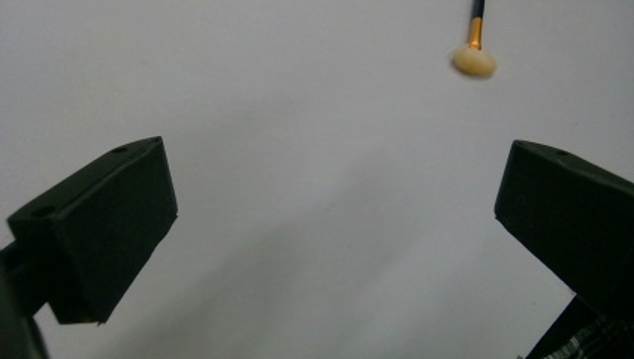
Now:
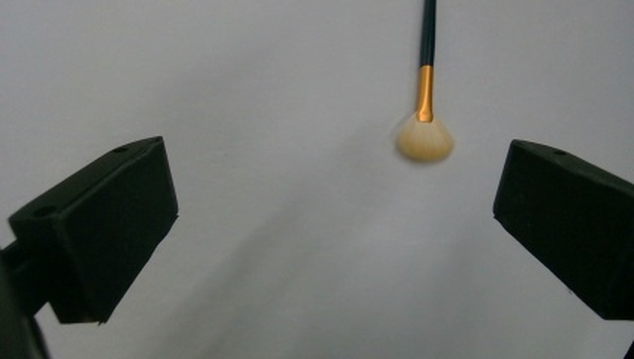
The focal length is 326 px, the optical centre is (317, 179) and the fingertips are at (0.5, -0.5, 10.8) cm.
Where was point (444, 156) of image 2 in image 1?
[490, 74]
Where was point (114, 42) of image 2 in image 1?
out of view
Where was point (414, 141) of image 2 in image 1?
[466, 60]
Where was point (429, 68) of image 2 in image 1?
[480, 19]
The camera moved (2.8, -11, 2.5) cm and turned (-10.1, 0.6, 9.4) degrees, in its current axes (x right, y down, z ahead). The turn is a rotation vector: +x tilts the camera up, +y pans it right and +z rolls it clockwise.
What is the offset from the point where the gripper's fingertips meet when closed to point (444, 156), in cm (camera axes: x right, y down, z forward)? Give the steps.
Same point in image 1: (490, 74)
Lens distortion: small
Corrected for the turn = (490, 74) rotated by (10.1, -0.6, -9.4) degrees = (474, -23)
Parallax in y = -23 - 156 = -179 px
Pixels from centre = -23 - 179 = -202 px
Depth = (focal length * move down - pixels from centre * move ahead) / parallax = (326 * (-11) - (-202) * 2.5) / (-179) = (-3586 - (-505)) / (-179) = -3081 / (-179) = 17.2 cm
Right of the camera = (x - centre x) * depth / focal length = (444 - 317) * 17.2 / 326 = 6.7 cm
Down from the camera = (y - centre y) * depth / focal length = (156 - 179) * 17.2 / 326 = -1.2 cm
Offset = (right, down, depth) - fingertips = (6.7, -1.2, 17.2) - (0.5, -0.5, 10.8) = (6.2, -0.7, 6.4) cm
Would the fingertips close on that exact spot? no
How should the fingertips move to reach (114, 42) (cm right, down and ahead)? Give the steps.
Same point in image 1: out of view, so can't triangulate
Depth by eye: about 18.0 cm
Right of the camera: about -11.3 cm
Down from the camera: about -7.7 cm
Offset = (right, down, depth) - fingertips = (-11.3, -7.7, 18.0) - (0.5, -0.5, 10.8) = (-11.8, -7.2, 7.2) cm
Would the fingertips close on that exact spot? no
